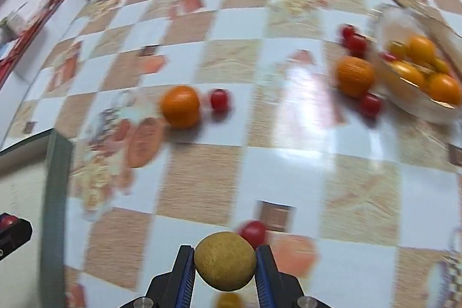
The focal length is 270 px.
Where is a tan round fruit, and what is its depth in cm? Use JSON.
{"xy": [224, 257], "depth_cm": 10.3}
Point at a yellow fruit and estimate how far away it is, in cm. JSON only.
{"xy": [422, 50], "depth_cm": 16.9}
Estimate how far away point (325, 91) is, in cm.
20.8
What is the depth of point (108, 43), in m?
0.32
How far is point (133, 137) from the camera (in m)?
0.24
